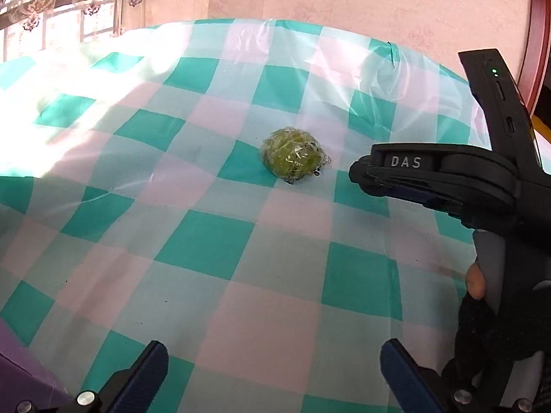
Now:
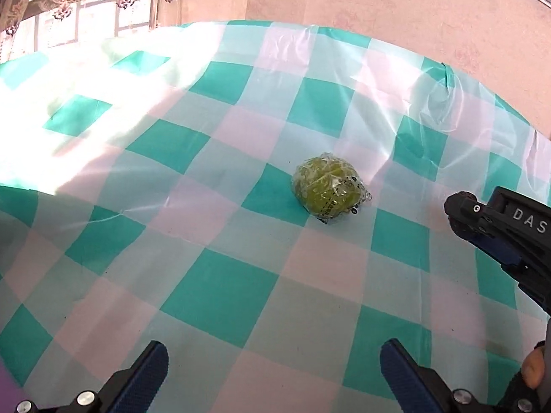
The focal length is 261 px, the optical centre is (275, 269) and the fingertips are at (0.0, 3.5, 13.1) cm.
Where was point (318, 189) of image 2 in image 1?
[282, 154]
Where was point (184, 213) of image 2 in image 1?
[168, 186]
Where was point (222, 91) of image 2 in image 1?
[193, 82]
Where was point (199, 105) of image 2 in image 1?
[173, 95]
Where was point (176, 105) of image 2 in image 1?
[153, 97]
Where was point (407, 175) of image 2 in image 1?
[363, 140]
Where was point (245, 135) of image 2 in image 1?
[216, 118]
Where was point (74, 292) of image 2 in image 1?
[72, 260]
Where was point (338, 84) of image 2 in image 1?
[295, 68]
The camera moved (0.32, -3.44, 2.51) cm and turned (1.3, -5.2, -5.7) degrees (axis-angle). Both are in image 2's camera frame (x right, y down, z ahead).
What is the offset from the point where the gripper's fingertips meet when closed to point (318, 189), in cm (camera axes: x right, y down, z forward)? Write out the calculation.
In image 1: (282, 154)
Lens distortion: too large to triangulate
Depth ≈ 20.1 cm
Right of the camera ≈ 3.4 cm
Down from the camera ≈ -6.5 cm
From the fingertips = (right, down, depth) - fingertips = (3.4, -6.5, 20.1) - (0.0, 3.5, 13.1) = (3.4, -10.0, 7.0) cm
Between the fingers? no
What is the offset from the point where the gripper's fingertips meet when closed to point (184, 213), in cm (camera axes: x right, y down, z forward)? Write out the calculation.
In image 1: (168, 186)
Lens distortion: too large to triangulate
Depth ≈ 19.7 cm
Right of the camera ≈ -7.3 cm
Down from the camera ≈ -4.5 cm
From the fingertips = (right, down, depth) - fingertips = (-7.3, -4.5, 19.7) - (0.0, 3.5, 13.1) = (-7.3, -8.0, 6.6) cm
Between the fingers? no
